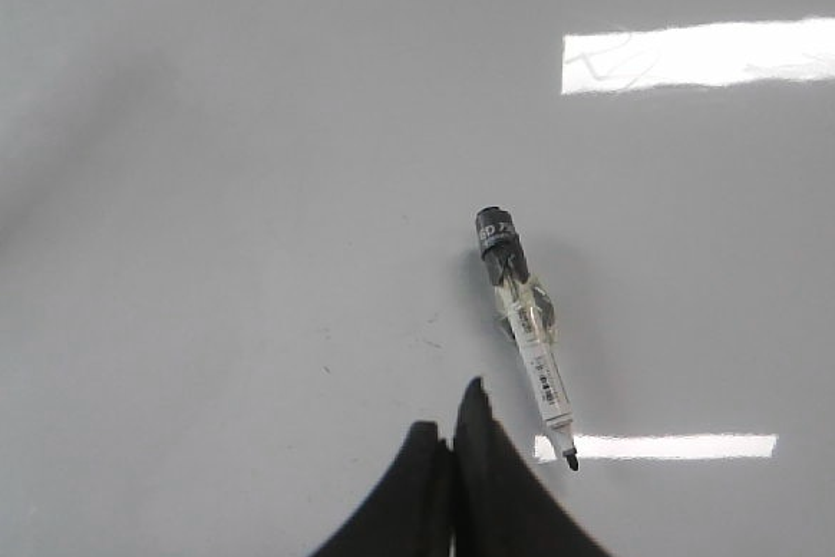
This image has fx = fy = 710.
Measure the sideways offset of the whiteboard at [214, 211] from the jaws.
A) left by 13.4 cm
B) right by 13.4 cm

A

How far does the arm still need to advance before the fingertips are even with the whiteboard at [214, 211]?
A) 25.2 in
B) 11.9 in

B

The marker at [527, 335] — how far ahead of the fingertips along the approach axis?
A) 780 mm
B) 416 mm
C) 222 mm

C

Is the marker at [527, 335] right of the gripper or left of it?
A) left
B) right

B

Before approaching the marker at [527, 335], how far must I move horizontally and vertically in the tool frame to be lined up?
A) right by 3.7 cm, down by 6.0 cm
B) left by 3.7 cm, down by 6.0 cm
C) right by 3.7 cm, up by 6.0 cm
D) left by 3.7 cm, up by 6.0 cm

A

